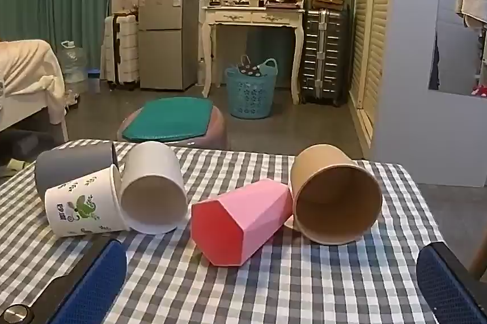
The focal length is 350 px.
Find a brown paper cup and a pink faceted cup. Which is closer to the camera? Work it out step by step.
Brown paper cup: at (333, 193), depth: about 39.6 cm
Pink faceted cup: at (242, 221), depth: about 28.6 cm
Comparison: 28.6 < 39.6
Answer: pink faceted cup
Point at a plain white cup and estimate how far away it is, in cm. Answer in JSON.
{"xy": [155, 190], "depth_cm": 33.1}
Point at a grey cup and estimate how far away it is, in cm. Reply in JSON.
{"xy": [70, 165], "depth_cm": 35.0}
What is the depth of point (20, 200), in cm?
36.8
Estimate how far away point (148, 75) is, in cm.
280.2
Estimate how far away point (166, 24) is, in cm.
261.6
